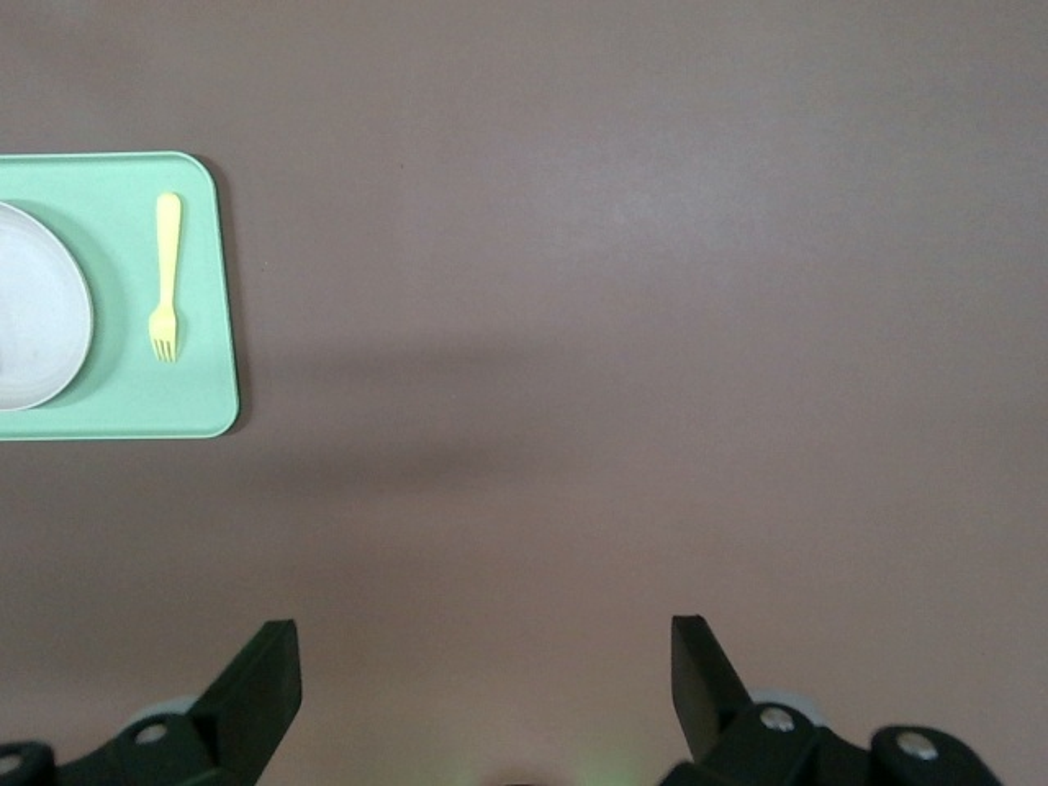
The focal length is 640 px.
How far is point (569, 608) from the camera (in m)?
0.653
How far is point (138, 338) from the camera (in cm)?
60.6
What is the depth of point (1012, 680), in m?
0.653
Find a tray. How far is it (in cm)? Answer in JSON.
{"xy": [205, 297], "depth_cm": 59.6}
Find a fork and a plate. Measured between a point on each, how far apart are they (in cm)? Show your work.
Fork: pixel (167, 275), depth ≈ 59.0 cm
Plate: pixel (31, 313), depth ≈ 60.3 cm
Difference across the image ≈ 14.3 cm
Depth difference = 60.3 - 59.0 = 1.3 cm
Straight-line distance = √(difference across the image² + depth difference²) = √(14.3² + 1.3²) = 14.4 cm
